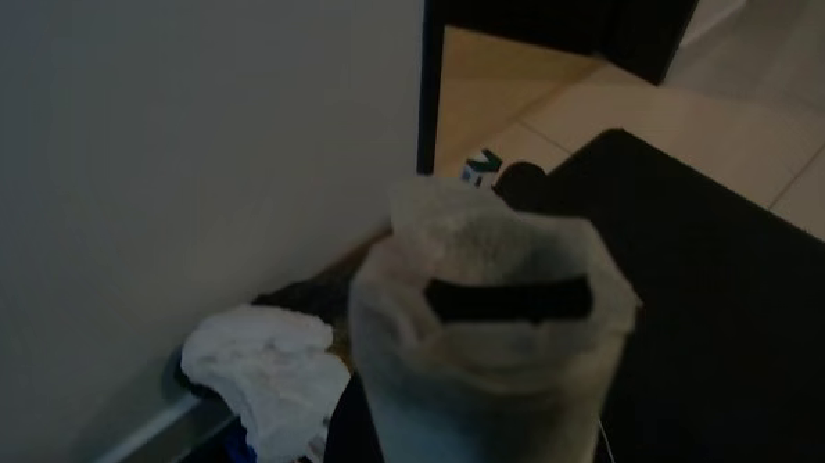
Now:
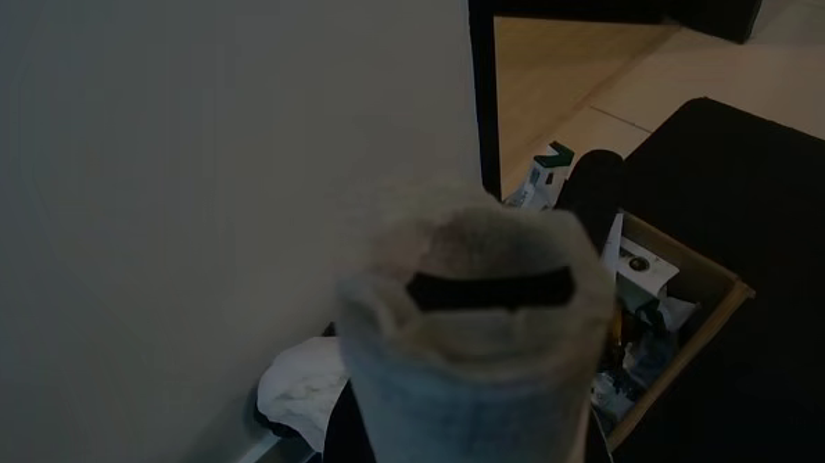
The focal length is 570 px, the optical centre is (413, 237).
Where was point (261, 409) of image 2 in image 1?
[184, 369]
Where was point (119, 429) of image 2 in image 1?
[37, 376]
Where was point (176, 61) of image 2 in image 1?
[152, 21]
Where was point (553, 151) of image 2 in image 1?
[485, 158]
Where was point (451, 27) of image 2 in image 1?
[407, 29]
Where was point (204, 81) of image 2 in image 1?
[175, 44]
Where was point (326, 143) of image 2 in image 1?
[279, 120]
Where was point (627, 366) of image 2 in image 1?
hidden
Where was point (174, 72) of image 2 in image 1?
[148, 31]
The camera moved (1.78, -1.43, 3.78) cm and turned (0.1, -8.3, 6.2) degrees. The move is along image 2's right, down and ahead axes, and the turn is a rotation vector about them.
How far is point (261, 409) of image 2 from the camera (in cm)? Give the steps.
In image 1: (184, 369)
Lens distortion: small
With the camera's turn undone = (184, 369) rotated by (-0.1, 8.3, -6.2) degrees = (290, 383)
Shift in x = 290 - 261 = 29 px
Pixels from centre = 290 - 413 = -123 px
Depth = (focal length * move right - pixels from centre * move ahead) / shift = (570 * 1.78 - (-123) * 3.78) / 29 = (1014.6 - (-464.94)) / 29 = 1479.54 / 29 = 51.0 cm
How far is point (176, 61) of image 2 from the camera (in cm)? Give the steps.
In image 1: (152, 21)
Lens distortion: small
With the camera's turn undone = (152, 21) rotated by (-0.1, 8.3, -6.2) degrees = (226, 58)
Shift in x = 226 - 176 = 50 px
Pixels from centre = 226 - 413 = -187 px
Depth = (focal length * move right - pixels from centre * move ahead) / shift = (570 * 1.78 - (-187) * 3.78) / 50 = (1014.6 - (-706.86)) / 50 = 1721.46 / 50 = 34.4 cm
